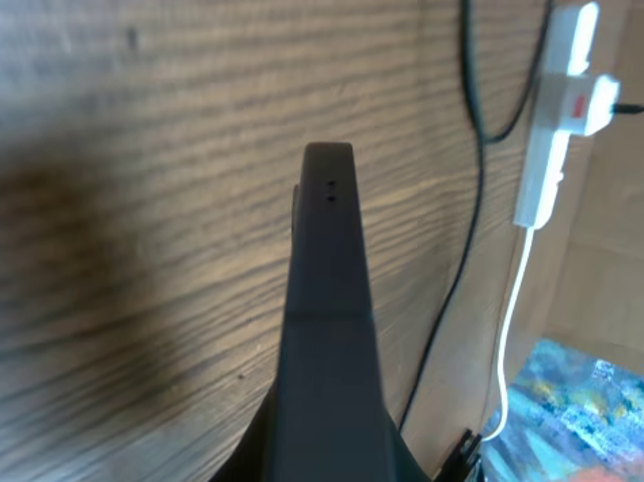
Seen from the camera, of pixel column 616, row 276 and pixel column 252, row 266 the further one is pixel column 616, row 276.
Relative to the camera, pixel column 422, row 236 sits at a depth of 29.0 centimetres.
The distance from the camera to pixel column 38, row 195 comes out to 10.9 centimetres.
Pixel column 147, row 46 lies at roughly 11.9 centimetres from the camera.
Pixel column 185, row 148 appears at a camera distance of 13.6 centimetres.
